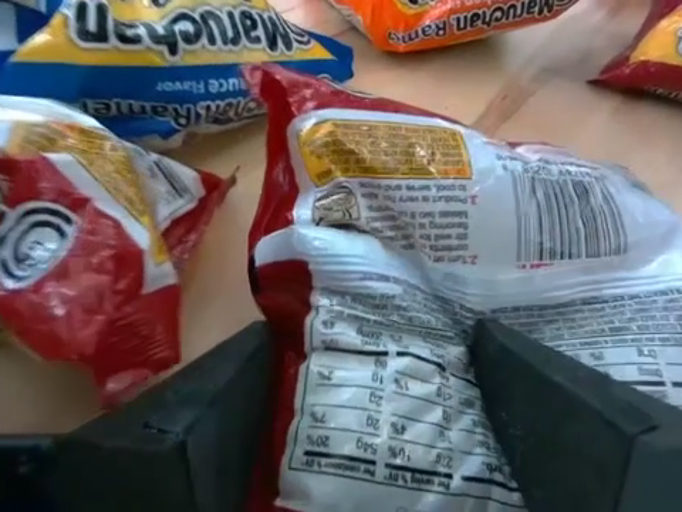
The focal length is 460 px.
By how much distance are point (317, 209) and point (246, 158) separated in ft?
0.308

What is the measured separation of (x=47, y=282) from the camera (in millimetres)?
73

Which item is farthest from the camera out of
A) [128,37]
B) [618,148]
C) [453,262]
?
[618,148]

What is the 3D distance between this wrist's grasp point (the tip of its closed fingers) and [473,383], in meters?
0.026

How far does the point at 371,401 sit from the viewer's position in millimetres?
80

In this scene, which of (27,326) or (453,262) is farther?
(453,262)

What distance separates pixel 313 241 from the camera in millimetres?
88

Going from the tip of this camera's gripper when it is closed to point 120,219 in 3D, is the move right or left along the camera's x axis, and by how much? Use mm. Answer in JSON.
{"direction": "left", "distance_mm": 47}

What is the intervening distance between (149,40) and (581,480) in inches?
5.85

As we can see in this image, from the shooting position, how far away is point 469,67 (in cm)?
24.3

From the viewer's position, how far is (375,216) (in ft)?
0.310

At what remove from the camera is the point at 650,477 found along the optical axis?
0.055m

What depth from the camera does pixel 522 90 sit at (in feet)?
0.763

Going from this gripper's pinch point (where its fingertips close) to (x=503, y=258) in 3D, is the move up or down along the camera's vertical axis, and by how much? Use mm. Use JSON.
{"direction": "up", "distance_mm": 20}

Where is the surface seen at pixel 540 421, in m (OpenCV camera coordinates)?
(0.034, 0.028, 0.078)

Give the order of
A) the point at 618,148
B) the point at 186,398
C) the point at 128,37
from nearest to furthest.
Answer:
1. the point at 186,398
2. the point at 128,37
3. the point at 618,148

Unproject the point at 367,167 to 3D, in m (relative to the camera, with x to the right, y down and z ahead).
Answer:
(0.005, -0.018, 0.096)

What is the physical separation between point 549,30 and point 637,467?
0.293 metres

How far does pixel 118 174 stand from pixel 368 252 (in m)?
0.049

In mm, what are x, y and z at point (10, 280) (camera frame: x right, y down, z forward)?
(-54, 4, 74)

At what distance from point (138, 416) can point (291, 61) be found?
146mm

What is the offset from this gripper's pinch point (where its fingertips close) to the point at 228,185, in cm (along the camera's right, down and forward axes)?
(-4.7, -4.4, 4.8)

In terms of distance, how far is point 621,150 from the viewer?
0.678 feet

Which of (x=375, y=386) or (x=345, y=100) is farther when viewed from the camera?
(x=345, y=100)

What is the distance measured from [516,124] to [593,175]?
11.4cm

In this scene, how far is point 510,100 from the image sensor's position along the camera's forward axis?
225 millimetres

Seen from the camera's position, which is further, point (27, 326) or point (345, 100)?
point (345, 100)
